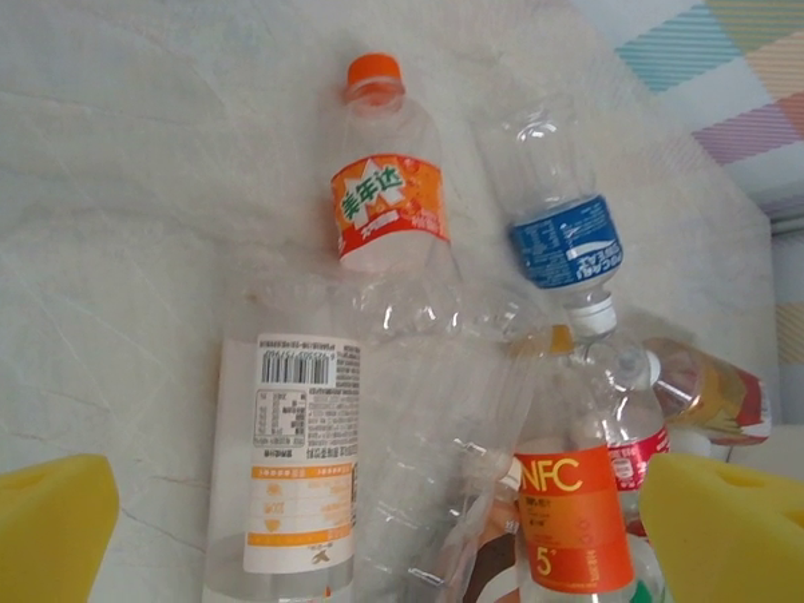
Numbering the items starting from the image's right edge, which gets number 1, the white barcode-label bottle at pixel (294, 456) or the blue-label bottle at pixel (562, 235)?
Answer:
the blue-label bottle
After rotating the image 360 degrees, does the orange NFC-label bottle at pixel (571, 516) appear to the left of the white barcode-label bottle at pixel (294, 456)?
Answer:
no
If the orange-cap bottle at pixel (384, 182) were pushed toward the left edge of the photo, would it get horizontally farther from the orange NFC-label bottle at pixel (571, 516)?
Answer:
yes
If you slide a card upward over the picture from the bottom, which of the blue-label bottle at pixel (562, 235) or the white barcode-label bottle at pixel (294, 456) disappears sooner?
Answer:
the white barcode-label bottle
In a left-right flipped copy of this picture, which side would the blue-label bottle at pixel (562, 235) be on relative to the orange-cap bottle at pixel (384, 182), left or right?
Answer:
left
